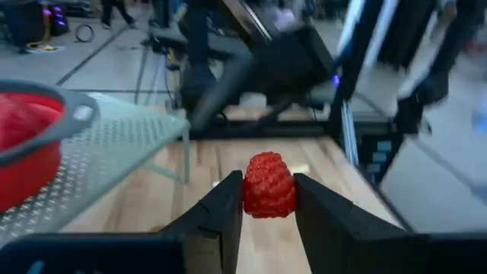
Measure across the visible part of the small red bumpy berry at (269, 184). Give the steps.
Actual span ~ 2.6 cm
Edge pixels: (269, 151), (269, 218)
Span in pixels = 218 - 151 = 67 px
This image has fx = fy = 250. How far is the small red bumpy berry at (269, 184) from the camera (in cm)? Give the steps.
Depth = focal length * actual span / span in pixels = 250 * 2.6 / 67 = 9.7 cm
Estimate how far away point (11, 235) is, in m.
0.220
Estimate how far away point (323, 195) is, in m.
0.081
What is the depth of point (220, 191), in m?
0.084
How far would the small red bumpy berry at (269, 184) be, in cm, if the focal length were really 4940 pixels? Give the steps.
Depth = focal length * actual span / span in pixels = 4940 * 2.6 / 67 = 191.7 cm
